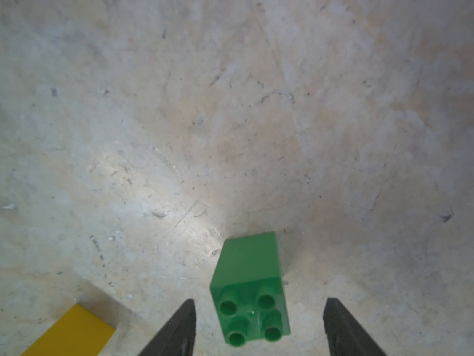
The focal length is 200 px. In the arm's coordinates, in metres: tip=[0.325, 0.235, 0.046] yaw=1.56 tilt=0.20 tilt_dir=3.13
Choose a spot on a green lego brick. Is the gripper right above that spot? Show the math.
Green lego brick: pixel (250, 287)
Where the gripper would land: (264, 302)
Gap right in the picture ≈ -0.006 m
Gap up in the picture ≈ 0.014 m
Picture right, in the arm's axes = (cos(yaw), sin(yaw)) = (cos(1.56), sin(1.56)) = (0.011, 1.000)
Picture up, in the arm's axes = (-sin(yaw), cos(yaw)) = (-1.000, 0.011)
Move = gap right · picture right + gap up · picture up = -0.006 · (0.011, 1.000) + 0.014 · (-1.000, 0.011) = (-0.014, -0.006) m
New position = tip + move = (0.325, 0.235) + (-0.014, -0.006) = (0.311, 0.229) m
Length of the move = √((-0.014)² + (-0.006)²) = 0.015 m
Lined up (within 0.02 m)? 0.015 < 0.02, so yes
